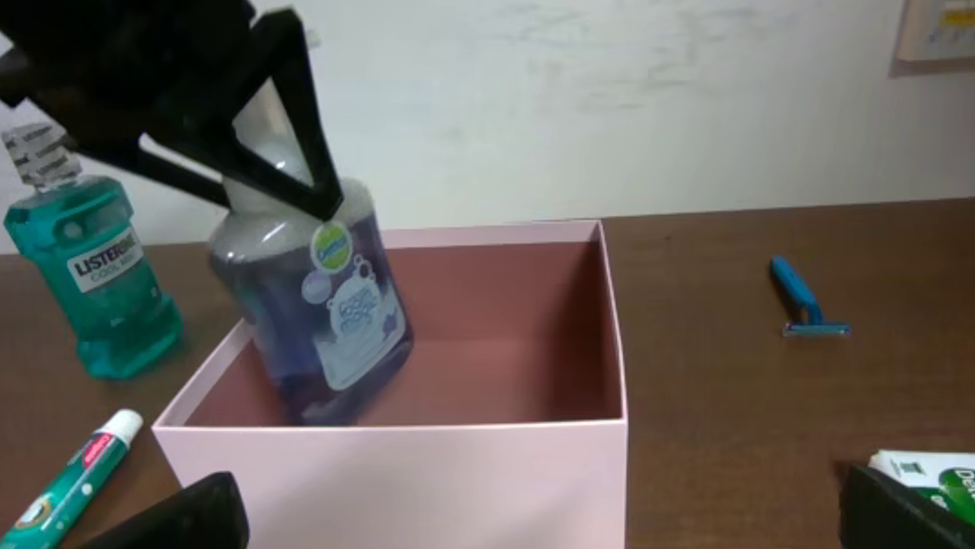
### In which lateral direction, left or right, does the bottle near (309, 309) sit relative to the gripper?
Left.

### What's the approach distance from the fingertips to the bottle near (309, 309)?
16.9 centimeters.

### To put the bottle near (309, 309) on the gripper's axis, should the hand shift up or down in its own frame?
Down.

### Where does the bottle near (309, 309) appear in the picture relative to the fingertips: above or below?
Above.

